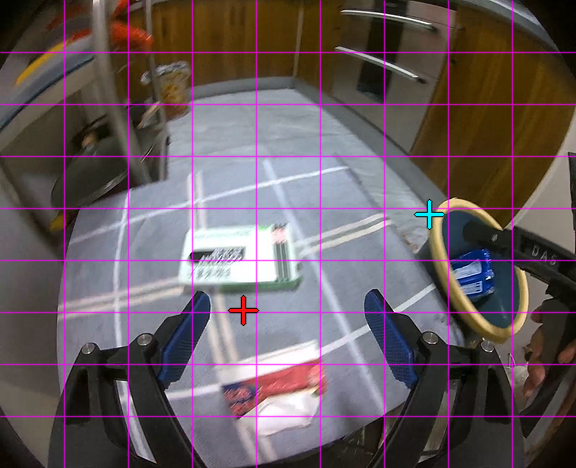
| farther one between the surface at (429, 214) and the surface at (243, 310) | the surface at (429, 214) |
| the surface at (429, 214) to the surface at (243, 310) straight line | 0.725 m |
